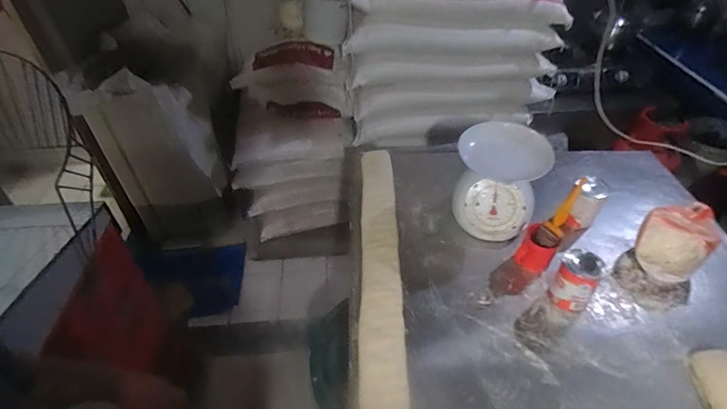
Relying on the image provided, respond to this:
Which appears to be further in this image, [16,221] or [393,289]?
[16,221]

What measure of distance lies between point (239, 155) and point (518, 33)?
1.114 metres

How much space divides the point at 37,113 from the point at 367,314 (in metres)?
1.009

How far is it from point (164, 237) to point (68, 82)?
2.580 ft

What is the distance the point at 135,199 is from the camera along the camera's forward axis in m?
1.969

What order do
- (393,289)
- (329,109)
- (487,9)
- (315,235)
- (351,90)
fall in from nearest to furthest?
(393,289)
(487,9)
(351,90)
(329,109)
(315,235)

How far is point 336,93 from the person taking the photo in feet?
5.501

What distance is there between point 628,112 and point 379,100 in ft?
3.868

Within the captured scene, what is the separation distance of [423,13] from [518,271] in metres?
0.912

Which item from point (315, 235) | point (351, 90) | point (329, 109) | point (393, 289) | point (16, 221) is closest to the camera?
point (393, 289)

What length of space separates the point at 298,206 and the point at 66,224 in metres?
0.989

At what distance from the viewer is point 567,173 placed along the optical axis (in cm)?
112.0

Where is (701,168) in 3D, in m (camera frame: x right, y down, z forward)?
(1.546, -0.164, 1.925)

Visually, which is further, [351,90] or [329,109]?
[329,109]

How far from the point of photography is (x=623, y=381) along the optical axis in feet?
2.345

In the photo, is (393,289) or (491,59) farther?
(491,59)

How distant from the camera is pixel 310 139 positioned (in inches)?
68.58

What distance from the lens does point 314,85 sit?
66.24 inches

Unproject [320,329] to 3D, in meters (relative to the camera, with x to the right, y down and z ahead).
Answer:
(-0.123, 0.354, 1.190)

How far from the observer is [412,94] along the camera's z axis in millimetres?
1538

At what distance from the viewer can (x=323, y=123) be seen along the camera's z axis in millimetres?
1737

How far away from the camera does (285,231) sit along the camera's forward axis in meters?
1.974

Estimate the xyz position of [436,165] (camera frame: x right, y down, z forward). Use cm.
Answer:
(19.4, -10.4, 111.3)
